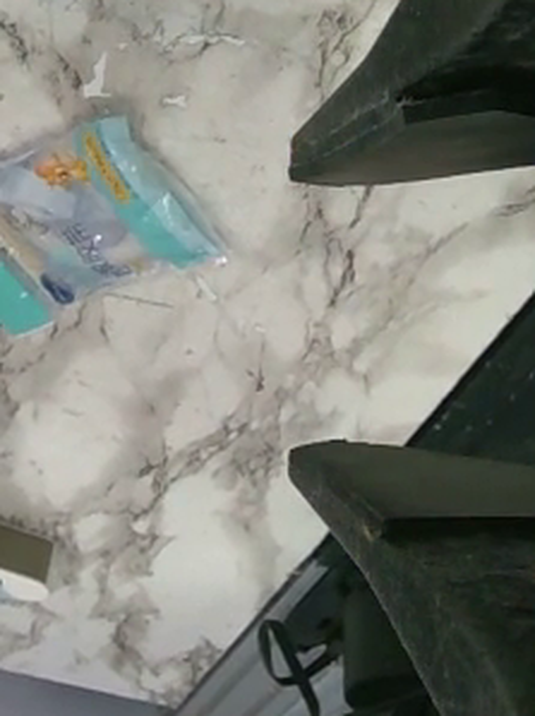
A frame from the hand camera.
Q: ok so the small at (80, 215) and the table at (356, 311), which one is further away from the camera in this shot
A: The table.
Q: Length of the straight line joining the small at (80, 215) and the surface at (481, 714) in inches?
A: 10 inches.
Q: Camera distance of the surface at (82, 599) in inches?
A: 22 inches.
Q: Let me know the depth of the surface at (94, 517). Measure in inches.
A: 19 inches.
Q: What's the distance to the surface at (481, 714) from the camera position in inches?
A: 3 inches.
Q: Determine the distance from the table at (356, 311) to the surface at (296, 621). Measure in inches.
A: 10 inches.
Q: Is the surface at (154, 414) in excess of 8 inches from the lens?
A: Yes.
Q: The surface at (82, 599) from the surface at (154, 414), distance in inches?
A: 8 inches.
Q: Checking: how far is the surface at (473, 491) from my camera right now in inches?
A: 5 inches.
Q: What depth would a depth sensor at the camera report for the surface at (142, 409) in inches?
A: 17 inches.
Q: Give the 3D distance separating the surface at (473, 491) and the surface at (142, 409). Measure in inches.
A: 12 inches.
